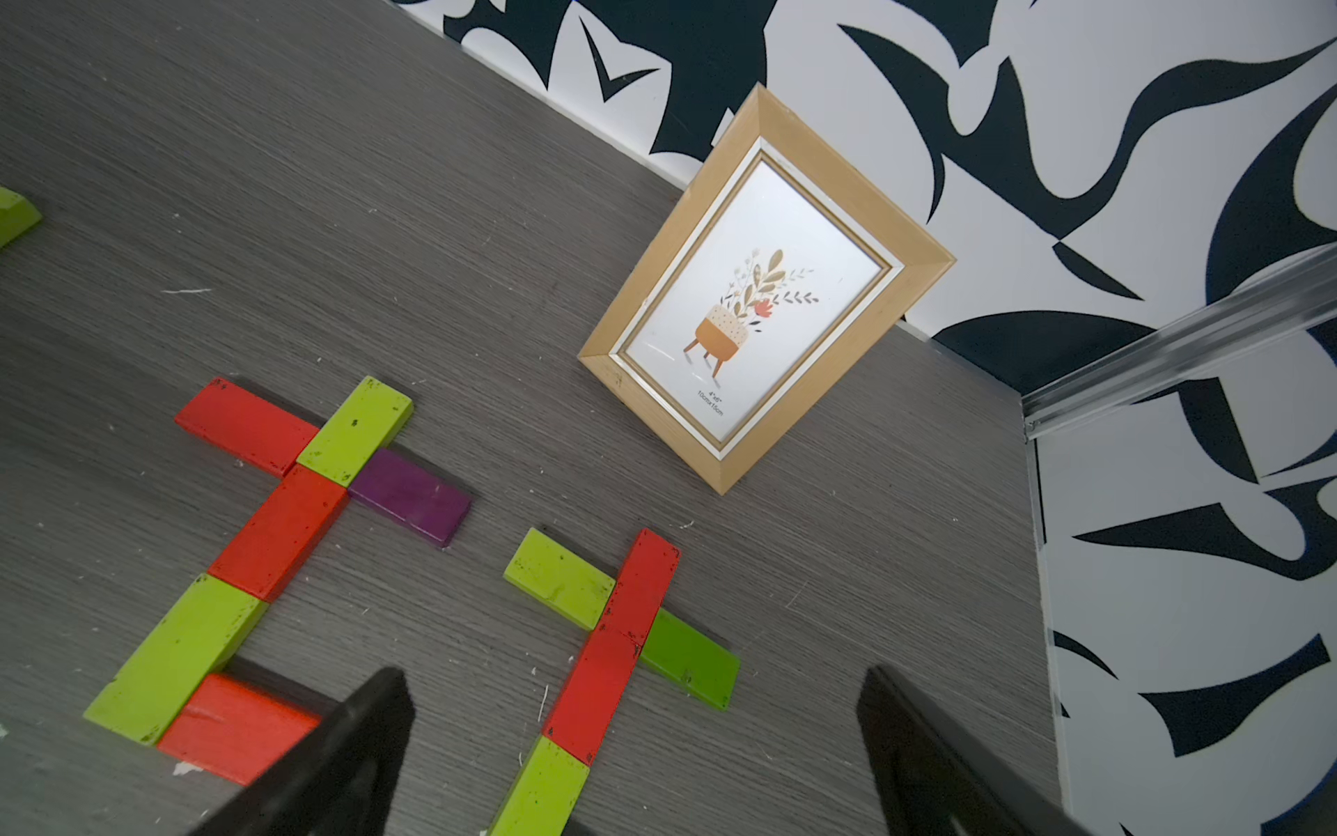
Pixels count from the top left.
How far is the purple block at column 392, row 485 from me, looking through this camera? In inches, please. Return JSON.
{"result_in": 10.3}
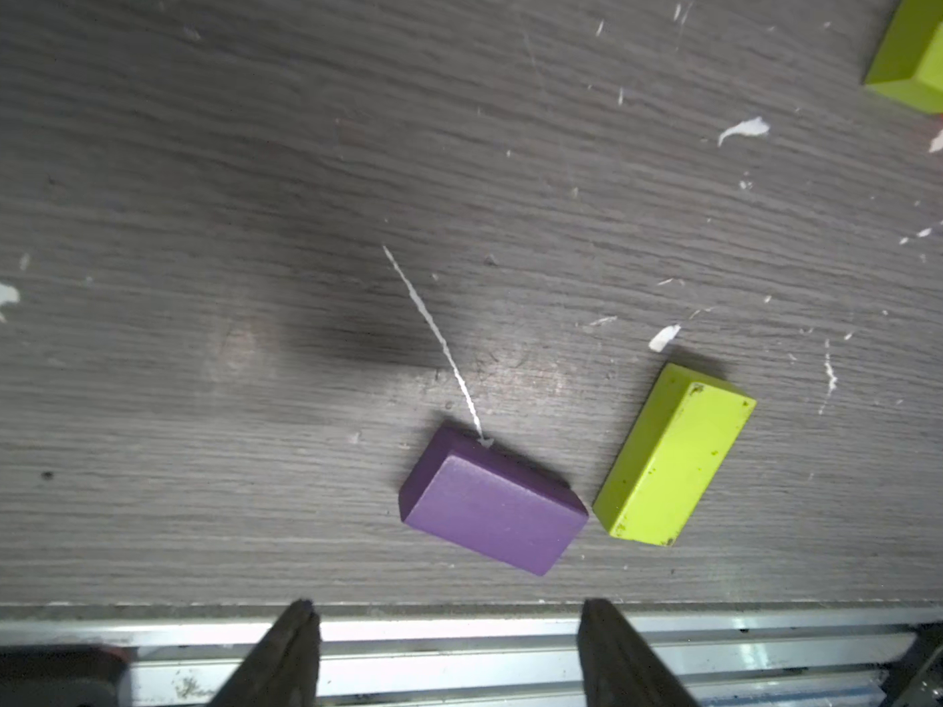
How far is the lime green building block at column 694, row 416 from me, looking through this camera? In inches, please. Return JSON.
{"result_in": 5.8}
